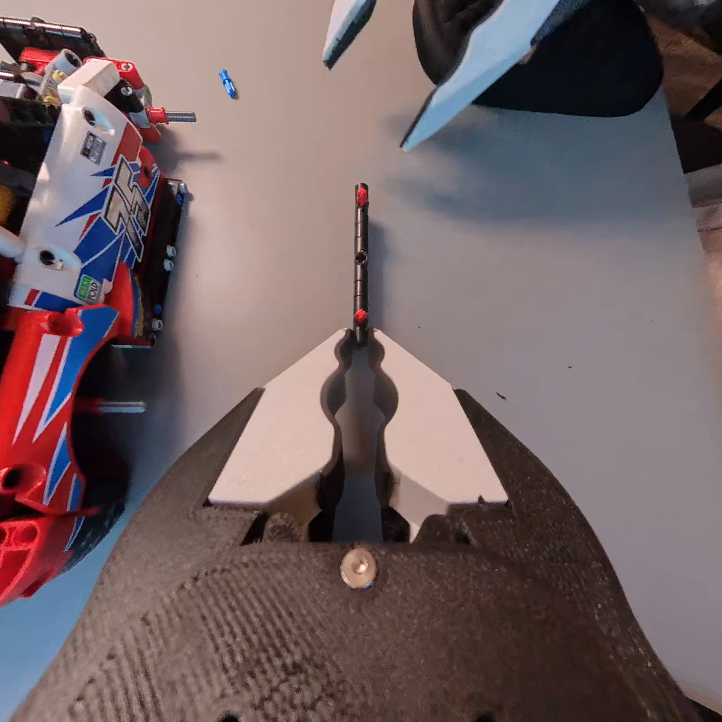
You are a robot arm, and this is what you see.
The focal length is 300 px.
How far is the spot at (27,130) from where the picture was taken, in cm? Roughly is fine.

12 cm

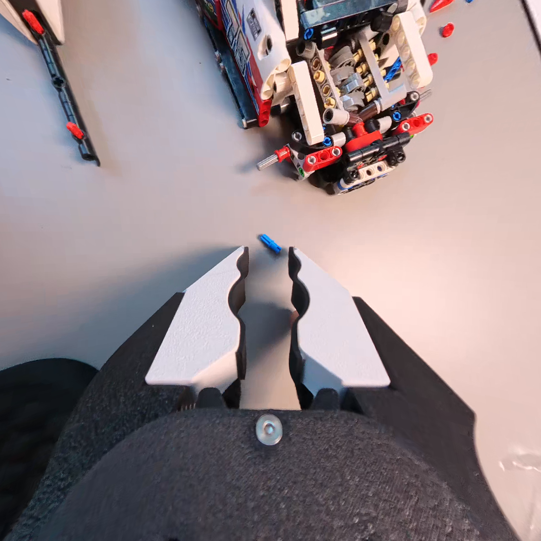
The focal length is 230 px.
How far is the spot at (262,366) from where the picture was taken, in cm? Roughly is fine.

15 cm

